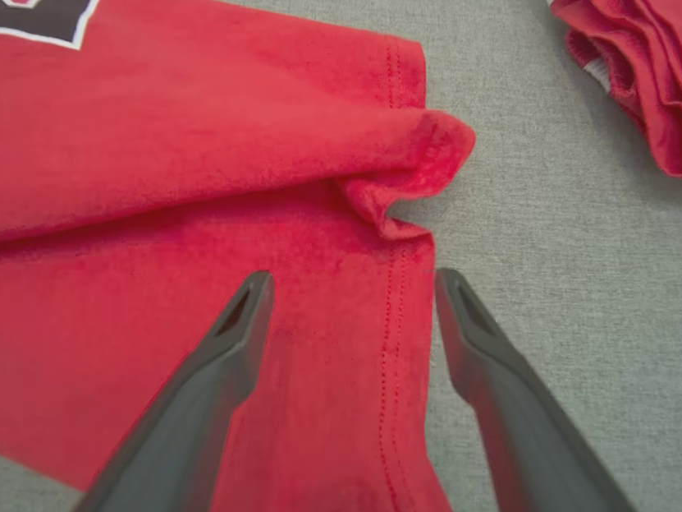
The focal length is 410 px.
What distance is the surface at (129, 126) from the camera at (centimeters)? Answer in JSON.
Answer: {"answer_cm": 12.9}
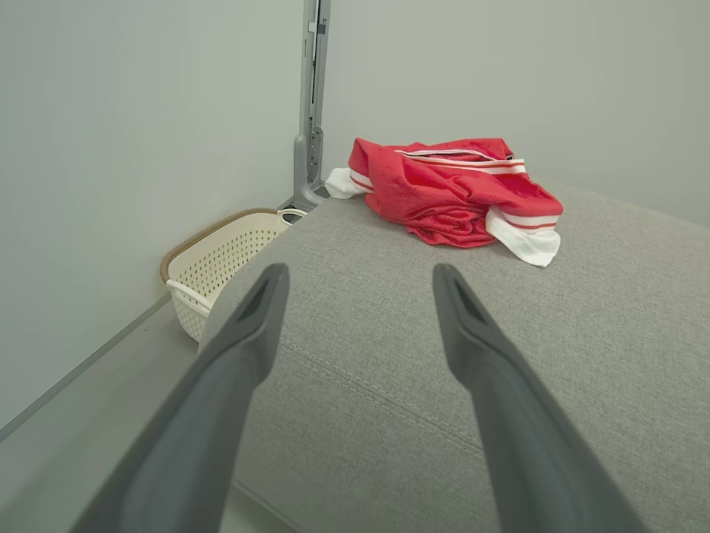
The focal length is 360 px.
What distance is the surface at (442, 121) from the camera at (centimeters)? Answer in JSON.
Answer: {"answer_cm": 87.4}
